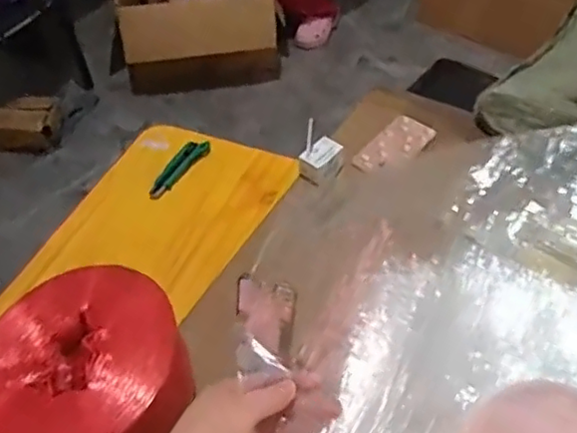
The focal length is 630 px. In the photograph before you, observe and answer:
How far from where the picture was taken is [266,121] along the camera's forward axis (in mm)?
2474

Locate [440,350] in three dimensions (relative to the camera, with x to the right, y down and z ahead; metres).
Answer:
(0.133, 0.117, 0.560)

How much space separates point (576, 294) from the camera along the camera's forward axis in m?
0.58

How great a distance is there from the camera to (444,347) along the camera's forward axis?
0.56 metres

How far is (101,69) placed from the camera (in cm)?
225.7

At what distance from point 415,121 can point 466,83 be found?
660 millimetres

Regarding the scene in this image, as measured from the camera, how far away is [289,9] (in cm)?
246.2

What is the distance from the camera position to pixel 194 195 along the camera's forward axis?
1.13 m

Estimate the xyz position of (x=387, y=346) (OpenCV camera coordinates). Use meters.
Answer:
(0.087, 0.115, 0.563)

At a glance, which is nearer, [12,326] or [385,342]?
[385,342]

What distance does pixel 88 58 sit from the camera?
2.24 m

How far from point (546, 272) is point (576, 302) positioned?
0.05m

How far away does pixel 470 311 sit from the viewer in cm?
58.2

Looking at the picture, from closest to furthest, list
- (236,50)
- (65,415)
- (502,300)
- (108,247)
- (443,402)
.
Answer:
(443,402) → (502,300) → (65,415) → (108,247) → (236,50)

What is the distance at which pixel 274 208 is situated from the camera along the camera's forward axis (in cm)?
103.6

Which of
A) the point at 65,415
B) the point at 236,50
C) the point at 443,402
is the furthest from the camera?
the point at 236,50

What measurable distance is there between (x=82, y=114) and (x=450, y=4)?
4.669 feet

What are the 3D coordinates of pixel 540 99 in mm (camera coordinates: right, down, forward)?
(458, -213, 1179)

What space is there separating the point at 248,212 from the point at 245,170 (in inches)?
5.97

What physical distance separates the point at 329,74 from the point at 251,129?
369 millimetres

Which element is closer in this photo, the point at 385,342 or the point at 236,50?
the point at 385,342

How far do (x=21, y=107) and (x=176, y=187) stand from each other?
46.31 inches

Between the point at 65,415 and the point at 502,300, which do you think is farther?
the point at 65,415
